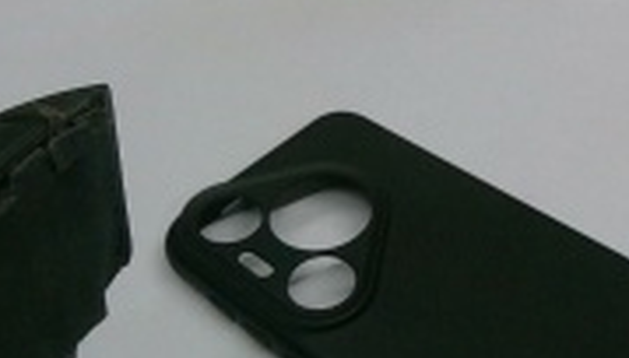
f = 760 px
Input: Estimate the distance between the camera and the black phone case located at x=511, y=345. Give it in millimeters. Answer in a sentence.
Output: I'd say 184 mm.
Input: Estimate the distance between the camera and point x=43, y=131. Give it in millimeters. Answer in a sentence.
Output: I'd say 82 mm.
Input: Estimate the distance between the camera and point x=419, y=159. Give it in millimeters. Answer in a sentence.
Output: I'd say 232 mm.
Input: Estimate the distance between the camera and point x=265, y=219. Give it in millimeters. Answer in a sentence.
Output: I'd say 222 mm.
Input: Estimate the distance between the camera and point x=377, y=279. Give it in millimeters. Answer in a sentence.
Output: I'd say 202 mm.
